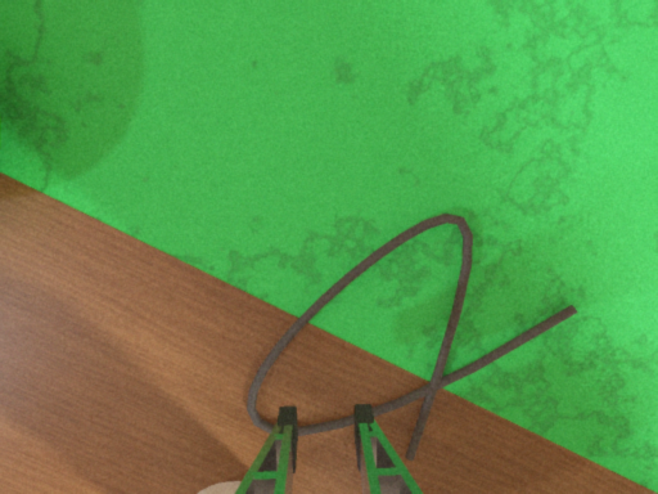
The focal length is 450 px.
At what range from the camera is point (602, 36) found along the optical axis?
0.16 m

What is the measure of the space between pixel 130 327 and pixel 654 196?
0.715 ft

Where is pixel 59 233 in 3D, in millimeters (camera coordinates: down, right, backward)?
(-5, -107, -181)

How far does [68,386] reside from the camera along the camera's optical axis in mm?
198

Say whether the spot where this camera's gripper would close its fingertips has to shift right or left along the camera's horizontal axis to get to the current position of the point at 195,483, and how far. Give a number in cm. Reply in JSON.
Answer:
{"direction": "left", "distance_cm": 6.0}

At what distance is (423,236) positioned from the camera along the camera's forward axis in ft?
0.60

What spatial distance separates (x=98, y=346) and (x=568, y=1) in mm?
226

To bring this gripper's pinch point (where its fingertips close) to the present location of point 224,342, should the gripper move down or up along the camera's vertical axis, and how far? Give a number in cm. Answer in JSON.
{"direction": "up", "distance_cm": 2.2}

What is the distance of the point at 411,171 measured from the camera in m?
0.18

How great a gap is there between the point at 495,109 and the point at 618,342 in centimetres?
11.3

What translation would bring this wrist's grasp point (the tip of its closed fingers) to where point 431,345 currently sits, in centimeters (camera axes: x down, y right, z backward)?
(-2.1, 4.5, -2.9)

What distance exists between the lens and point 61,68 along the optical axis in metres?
0.17

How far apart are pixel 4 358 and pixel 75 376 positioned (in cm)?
3.0

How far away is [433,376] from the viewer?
0.634 ft

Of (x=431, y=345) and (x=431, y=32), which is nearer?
(x=431, y=32)

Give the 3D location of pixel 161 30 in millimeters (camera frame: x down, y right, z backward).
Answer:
(-78, -60, -163)

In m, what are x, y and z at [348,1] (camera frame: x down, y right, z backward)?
(-0.087, 0.007, -0.161)

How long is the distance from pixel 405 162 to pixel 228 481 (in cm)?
16.3

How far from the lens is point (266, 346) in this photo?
0.634ft

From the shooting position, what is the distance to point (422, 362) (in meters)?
0.20

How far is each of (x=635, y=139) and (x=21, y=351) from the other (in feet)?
0.86

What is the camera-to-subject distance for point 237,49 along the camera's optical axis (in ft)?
0.54

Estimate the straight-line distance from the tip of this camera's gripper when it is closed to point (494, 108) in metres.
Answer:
0.13

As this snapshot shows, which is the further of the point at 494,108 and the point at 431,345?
the point at 431,345
